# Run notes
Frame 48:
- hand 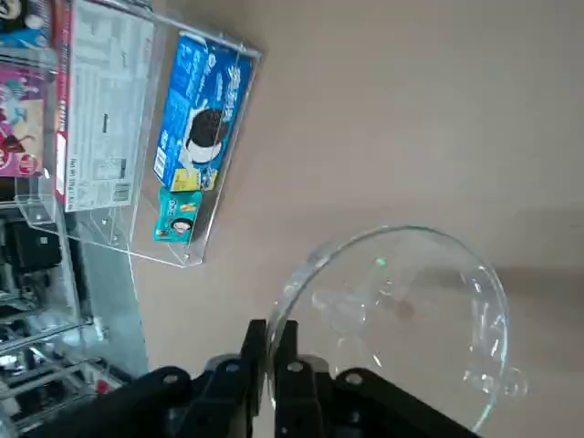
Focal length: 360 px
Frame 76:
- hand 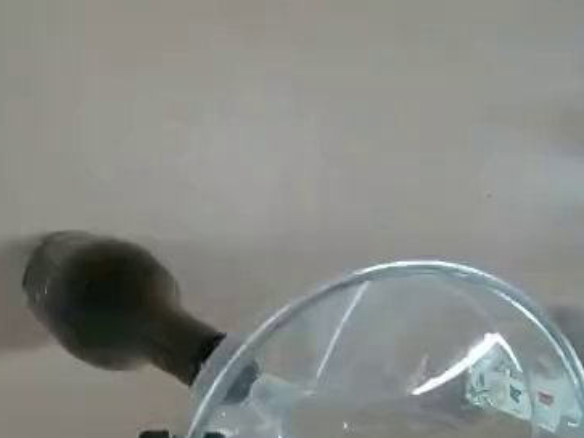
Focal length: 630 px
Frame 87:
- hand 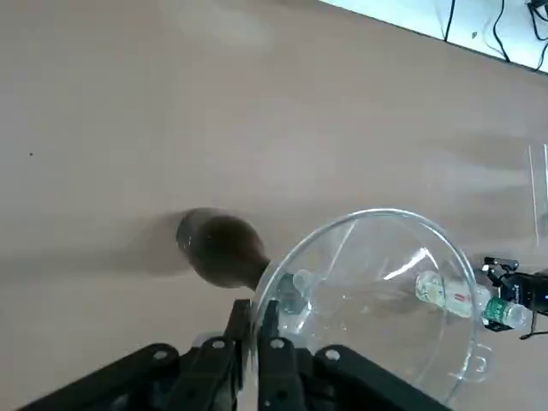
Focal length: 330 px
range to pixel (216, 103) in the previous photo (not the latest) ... 56.5 cm
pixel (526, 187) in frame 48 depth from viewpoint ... 25.3 cm
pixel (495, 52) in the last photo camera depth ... 75.1 cm
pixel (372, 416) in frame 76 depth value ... 18.1 cm
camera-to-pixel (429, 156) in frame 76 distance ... 69.6 cm
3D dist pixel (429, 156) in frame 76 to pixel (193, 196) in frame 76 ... 27.6 cm
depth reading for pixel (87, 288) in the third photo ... 45.0 cm
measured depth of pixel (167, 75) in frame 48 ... 41.3 cm
